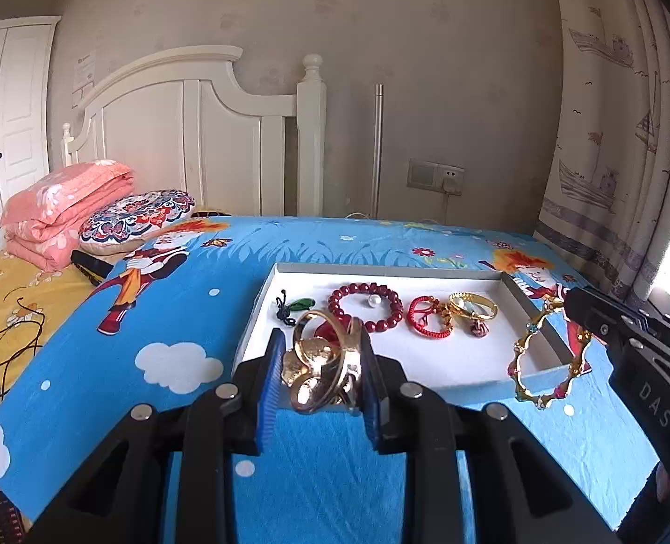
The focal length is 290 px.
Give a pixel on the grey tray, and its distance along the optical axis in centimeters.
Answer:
(367, 270), 32.8 centimeters

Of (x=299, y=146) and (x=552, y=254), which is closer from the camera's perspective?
(x=552, y=254)

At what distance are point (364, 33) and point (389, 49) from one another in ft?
0.307

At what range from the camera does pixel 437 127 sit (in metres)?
0.744

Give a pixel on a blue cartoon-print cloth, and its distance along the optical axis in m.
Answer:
(181, 314), 0.277 m

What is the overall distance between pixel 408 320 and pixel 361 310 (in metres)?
0.050

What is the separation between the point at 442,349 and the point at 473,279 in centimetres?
12.6

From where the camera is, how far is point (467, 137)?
734 mm

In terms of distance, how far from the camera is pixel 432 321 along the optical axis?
0.287m

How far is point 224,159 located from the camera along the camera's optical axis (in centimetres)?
87.0

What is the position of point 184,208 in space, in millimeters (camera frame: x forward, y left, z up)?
(693, 407, 171)

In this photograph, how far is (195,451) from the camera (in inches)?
2.00

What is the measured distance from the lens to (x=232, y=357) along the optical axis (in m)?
0.233

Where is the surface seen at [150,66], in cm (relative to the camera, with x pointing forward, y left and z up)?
(71.8, 69.6, 79.2)

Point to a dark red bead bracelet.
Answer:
(366, 305)

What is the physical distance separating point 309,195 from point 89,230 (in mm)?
650

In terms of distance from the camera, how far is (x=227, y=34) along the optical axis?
2.287 ft

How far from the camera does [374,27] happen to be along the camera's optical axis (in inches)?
24.88

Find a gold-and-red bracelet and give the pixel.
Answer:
[547,361]

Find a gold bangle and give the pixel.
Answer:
[473,306]

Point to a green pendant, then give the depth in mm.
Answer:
(295,306), 289 mm

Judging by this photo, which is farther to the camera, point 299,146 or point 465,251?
point 299,146

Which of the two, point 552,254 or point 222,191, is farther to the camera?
point 222,191
